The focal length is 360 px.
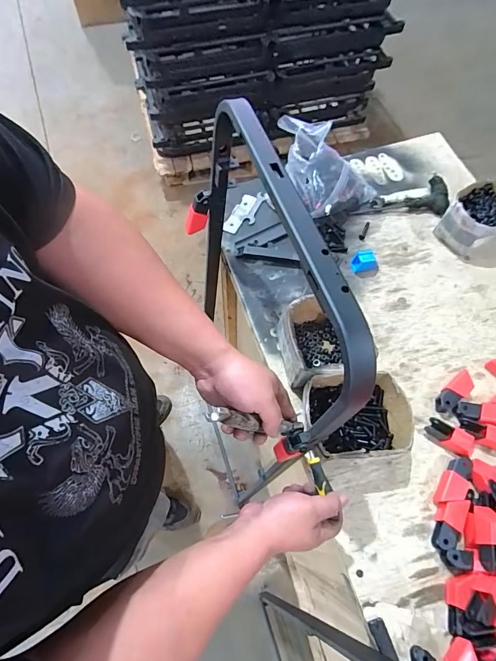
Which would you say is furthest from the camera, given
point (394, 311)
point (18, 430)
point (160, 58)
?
point (160, 58)

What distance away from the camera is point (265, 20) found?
1.60 m

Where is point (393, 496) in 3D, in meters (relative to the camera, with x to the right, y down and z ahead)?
(0.242, 0.282, 0.597)

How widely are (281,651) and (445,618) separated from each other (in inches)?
35.19

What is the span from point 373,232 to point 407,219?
95 millimetres

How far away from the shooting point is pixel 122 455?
0.30m

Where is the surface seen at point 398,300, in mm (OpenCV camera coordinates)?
(308, -53, 798)

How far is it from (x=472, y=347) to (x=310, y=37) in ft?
5.22

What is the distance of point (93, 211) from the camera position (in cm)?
36.4

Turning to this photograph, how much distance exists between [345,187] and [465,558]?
2.432 ft

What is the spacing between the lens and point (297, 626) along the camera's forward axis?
1.04 meters

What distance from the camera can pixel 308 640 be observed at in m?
1.02

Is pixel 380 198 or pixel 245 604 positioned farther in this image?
pixel 245 604

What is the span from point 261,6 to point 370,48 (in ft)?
1.96

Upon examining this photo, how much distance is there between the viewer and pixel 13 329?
23.0 centimetres

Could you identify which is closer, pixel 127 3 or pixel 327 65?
pixel 127 3

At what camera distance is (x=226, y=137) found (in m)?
0.60

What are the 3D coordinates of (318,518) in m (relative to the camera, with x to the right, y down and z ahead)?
(0.081, 0.222, 0.405)

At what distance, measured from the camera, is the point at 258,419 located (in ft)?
1.40

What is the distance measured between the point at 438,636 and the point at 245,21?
1.99 metres

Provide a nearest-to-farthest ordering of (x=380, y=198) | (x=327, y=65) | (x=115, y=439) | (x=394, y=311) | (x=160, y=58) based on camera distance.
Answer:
1. (x=115, y=439)
2. (x=394, y=311)
3. (x=380, y=198)
4. (x=160, y=58)
5. (x=327, y=65)

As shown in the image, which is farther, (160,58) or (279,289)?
(160,58)

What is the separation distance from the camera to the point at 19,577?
18.6 cm
